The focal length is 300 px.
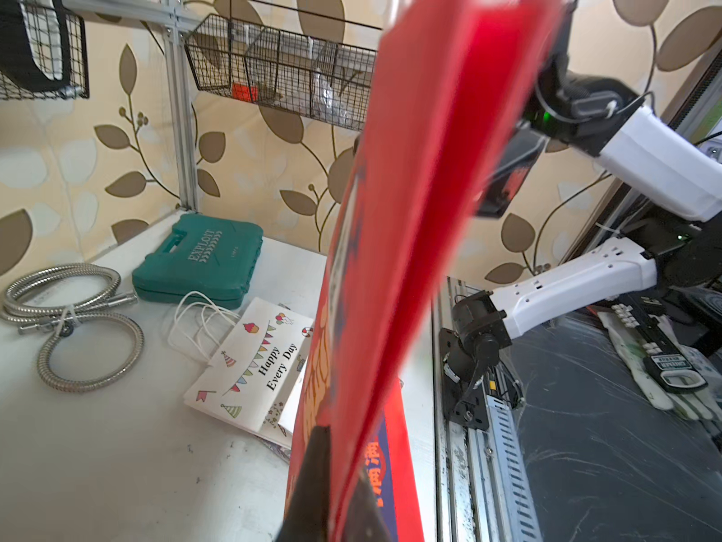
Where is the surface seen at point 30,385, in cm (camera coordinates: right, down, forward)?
(-44.1, 14.3, 36.2)

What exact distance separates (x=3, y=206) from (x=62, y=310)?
18.1 cm

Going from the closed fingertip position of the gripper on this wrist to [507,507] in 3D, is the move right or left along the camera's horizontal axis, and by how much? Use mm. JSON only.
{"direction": "right", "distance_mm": 196}

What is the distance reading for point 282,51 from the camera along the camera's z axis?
0.609 meters

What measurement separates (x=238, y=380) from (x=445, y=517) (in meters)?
0.316

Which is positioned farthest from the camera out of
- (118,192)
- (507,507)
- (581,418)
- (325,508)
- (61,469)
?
(118,192)

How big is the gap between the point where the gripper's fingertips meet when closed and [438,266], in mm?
70

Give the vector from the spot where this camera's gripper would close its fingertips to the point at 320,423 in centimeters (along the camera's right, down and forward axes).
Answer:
(-0.5, -0.2, 0.6)

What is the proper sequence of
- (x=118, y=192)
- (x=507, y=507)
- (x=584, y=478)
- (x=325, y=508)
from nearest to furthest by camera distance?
1. (x=325, y=508)
2. (x=507, y=507)
3. (x=584, y=478)
4. (x=118, y=192)

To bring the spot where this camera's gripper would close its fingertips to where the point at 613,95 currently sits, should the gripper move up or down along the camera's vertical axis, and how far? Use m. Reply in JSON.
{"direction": "up", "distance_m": 0.210}

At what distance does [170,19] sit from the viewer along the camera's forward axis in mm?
609

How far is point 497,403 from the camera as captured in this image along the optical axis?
0.542 m

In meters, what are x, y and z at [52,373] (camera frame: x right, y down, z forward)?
(-0.424, 0.132, 0.376)

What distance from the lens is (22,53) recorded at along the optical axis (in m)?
0.289

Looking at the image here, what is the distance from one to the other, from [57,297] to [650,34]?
1089mm

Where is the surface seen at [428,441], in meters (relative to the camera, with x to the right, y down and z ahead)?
(0.095, 0.235, 0.456)

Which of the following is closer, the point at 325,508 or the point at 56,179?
the point at 325,508

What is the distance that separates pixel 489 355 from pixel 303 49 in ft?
2.091

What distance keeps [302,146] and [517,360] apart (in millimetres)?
655

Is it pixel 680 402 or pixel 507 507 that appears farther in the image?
pixel 680 402

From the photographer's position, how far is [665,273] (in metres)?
0.421

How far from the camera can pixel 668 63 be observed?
22.46 inches

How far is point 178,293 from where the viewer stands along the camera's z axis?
51.2 centimetres

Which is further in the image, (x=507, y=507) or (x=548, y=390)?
(x=548, y=390)

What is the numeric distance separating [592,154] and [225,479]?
0.538 m

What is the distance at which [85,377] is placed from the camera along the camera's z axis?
1.272ft

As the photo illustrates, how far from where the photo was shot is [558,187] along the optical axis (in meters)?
0.691
